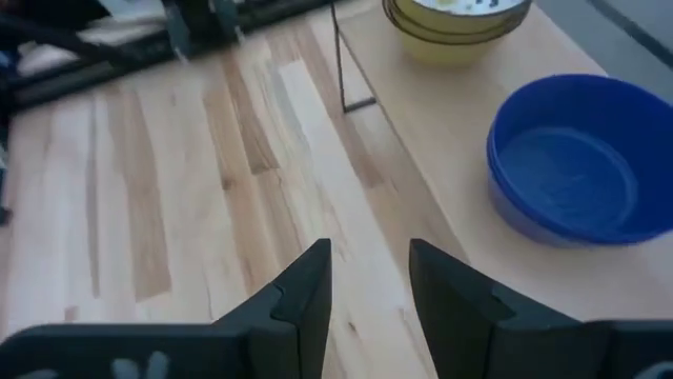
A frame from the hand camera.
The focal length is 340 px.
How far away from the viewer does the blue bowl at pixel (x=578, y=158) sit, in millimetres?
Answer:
259 mm
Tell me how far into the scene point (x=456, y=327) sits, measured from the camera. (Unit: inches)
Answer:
2.9 in
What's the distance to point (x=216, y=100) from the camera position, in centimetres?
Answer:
54.2 cm
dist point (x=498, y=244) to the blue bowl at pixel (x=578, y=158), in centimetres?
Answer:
9.5 cm
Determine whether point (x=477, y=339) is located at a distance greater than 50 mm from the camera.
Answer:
yep
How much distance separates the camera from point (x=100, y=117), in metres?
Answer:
0.556 m
